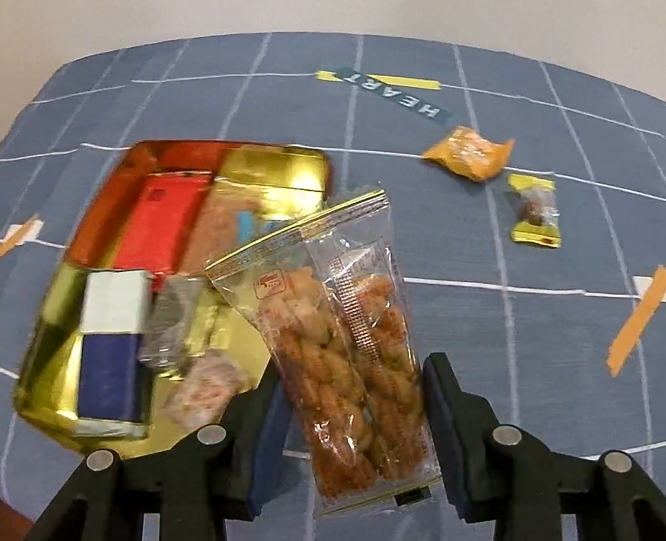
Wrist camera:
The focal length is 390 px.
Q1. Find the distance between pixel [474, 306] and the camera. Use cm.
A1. 25.7

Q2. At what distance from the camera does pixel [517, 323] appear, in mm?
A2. 249

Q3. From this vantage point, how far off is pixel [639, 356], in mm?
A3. 227

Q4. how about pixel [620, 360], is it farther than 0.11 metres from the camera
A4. Yes

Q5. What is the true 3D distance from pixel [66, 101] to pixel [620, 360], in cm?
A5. 70.6

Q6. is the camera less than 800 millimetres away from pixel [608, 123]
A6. Yes

